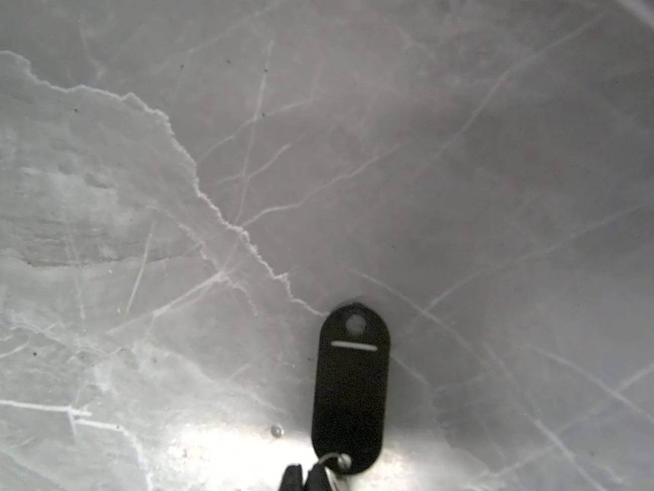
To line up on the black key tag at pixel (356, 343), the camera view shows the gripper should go up.
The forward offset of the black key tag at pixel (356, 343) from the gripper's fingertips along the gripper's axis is 2.7 cm.
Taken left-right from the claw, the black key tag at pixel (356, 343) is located 1.8 cm right.
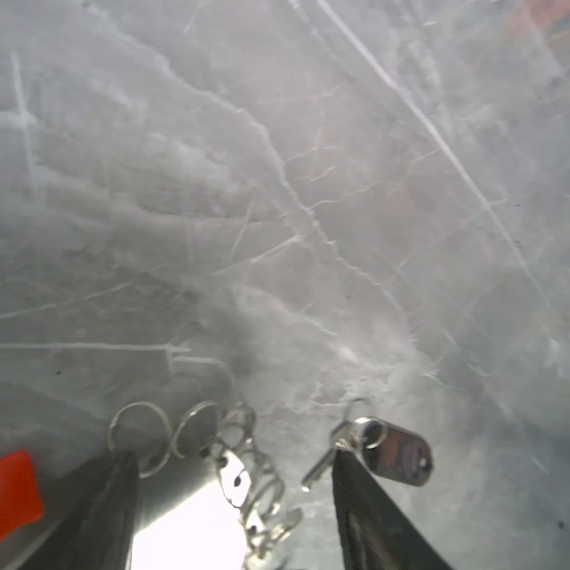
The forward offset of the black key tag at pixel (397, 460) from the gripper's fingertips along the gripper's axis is 4.4 cm.
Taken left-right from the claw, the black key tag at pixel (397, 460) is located 8.1 cm right.
